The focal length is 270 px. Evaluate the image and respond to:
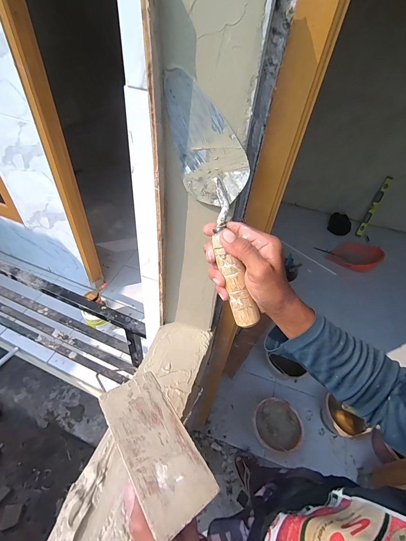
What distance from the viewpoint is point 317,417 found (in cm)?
140.7

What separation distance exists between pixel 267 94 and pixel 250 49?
0.240ft

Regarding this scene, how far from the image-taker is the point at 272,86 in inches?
12.31

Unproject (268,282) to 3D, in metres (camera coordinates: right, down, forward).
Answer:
(0.077, 0.014, 0.311)

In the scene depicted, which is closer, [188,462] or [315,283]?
[188,462]

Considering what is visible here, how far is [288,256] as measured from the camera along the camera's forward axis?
195.3 cm

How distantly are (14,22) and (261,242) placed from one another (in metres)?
1.29

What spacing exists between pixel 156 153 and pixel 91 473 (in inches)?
18.81

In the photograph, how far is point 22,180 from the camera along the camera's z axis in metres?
1.48

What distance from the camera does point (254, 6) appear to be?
0.23 meters

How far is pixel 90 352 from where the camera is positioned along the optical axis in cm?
128.6

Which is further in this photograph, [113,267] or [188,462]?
[113,267]

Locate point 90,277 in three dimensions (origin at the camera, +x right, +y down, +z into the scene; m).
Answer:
(-0.797, 0.047, 1.895)

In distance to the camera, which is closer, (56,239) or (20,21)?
(20,21)

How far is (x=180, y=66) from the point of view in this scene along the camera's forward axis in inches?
11.01

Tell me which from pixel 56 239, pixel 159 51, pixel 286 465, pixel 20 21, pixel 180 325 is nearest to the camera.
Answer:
pixel 159 51

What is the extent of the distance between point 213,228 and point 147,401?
25.7 cm

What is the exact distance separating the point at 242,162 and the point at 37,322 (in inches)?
56.36

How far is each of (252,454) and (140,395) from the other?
3.863 ft

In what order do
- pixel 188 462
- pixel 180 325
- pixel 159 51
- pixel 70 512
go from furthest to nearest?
pixel 180 325 > pixel 70 512 > pixel 188 462 > pixel 159 51

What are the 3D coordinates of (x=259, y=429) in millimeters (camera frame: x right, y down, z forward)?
(257, 725, 1221)

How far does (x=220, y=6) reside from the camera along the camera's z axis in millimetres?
241

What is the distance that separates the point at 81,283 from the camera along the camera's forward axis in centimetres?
206.3
